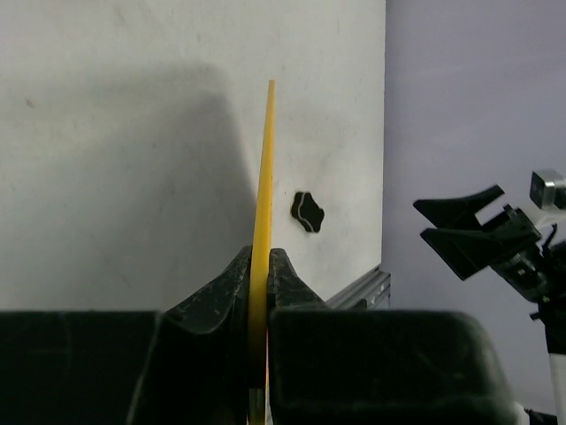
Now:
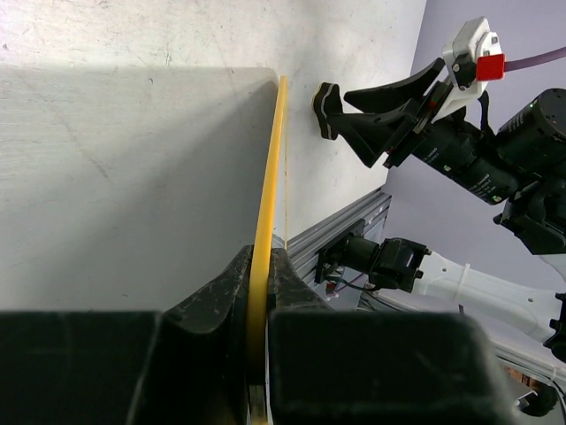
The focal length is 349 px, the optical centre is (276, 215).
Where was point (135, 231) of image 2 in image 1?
hidden
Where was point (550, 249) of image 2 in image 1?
moved
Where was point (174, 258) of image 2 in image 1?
hidden
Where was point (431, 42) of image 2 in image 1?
[395, 138]
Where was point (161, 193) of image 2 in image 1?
[171, 293]
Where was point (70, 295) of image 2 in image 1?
hidden
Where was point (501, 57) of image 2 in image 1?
moved
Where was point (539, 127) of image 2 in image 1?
moved
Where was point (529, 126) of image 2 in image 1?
moved
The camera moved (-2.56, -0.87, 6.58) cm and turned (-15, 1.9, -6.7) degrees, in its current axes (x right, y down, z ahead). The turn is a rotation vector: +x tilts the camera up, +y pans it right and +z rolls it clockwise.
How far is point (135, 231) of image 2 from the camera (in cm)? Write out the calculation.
In image 1: hidden, so can't triangulate
Depth ≈ 25.0 cm
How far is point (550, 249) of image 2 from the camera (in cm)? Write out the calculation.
In image 1: it moved, so can't triangulate
Depth ≈ 34.3 cm
